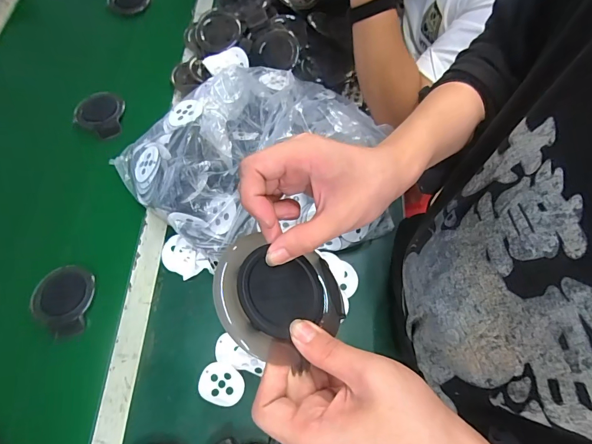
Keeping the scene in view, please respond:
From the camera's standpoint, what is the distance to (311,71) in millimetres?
726

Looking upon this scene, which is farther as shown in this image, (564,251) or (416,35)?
(416,35)

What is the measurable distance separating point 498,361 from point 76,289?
0.56 metres

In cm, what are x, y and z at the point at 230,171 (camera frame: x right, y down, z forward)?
(-9.6, -7.4, 52.6)

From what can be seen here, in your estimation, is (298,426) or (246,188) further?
(246,188)

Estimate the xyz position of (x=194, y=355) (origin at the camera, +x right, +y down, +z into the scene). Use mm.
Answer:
(-148, 193, 522)

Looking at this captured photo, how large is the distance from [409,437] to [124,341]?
455mm

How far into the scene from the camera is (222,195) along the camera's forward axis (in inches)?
20.90

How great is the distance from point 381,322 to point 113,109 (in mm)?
601

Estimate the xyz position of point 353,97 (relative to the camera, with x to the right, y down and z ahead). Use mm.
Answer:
(114, -247, 713)

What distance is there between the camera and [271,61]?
27.92 inches

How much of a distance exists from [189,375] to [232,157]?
12.48 inches

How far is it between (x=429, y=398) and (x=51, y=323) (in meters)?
0.54

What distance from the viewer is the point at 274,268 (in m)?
0.24

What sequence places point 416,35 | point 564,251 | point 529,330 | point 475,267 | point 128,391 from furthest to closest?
point 416,35
point 128,391
point 475,267
point 529,330
point 564,251

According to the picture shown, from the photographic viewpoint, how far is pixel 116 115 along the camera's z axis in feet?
2.19

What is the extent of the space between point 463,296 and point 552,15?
210 mm

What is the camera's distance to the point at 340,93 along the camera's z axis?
704 mm

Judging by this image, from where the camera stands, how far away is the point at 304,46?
742 mm

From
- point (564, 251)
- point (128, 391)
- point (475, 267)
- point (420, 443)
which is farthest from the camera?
point (128, 391)

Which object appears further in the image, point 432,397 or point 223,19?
point 223,19

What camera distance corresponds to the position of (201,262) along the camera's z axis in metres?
0.56

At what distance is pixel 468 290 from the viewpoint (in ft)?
0.90
